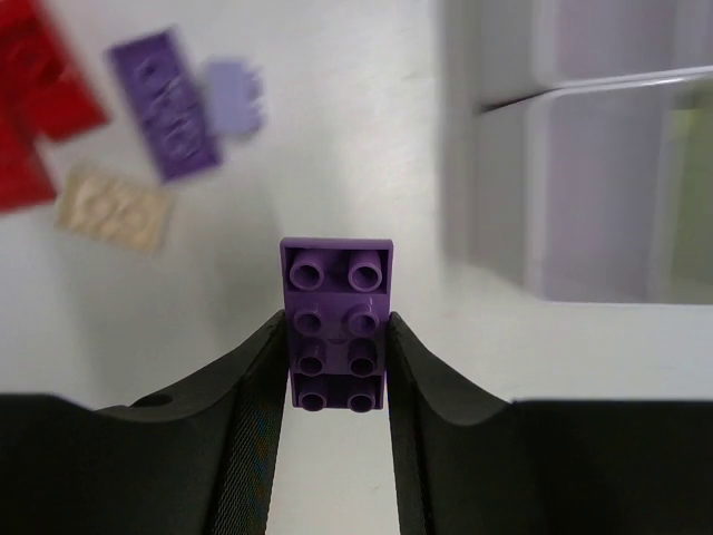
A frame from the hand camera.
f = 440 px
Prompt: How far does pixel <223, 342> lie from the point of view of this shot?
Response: Roughly 10.1 inches

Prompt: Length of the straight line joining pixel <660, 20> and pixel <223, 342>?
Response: Roughly 10.1 inches

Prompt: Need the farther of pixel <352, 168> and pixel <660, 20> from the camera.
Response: Pixel <352, 168>

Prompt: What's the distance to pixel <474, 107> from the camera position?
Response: Roughly 9.6 inches

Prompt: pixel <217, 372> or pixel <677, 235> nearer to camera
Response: Pixel <217, 372>

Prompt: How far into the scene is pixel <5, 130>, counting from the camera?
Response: Roughly 7.9 inches

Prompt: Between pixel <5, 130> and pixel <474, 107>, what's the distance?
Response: Roughly 9.2 inches

